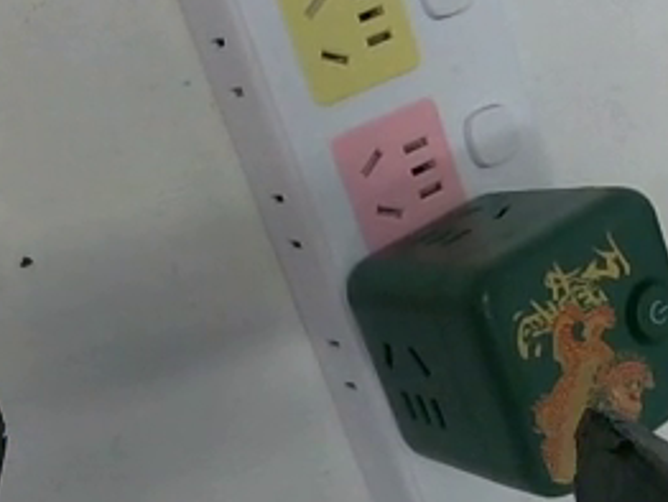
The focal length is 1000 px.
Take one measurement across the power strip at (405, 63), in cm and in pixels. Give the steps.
True size ≈ 8.1 cm
Opposite edges: (230, 129), (507, 25)
Size in pixels = √((507 - 230)² + (129 - 25)²) = 296 px
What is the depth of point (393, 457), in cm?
27.0
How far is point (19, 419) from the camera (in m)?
0.248
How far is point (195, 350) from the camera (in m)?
0.269
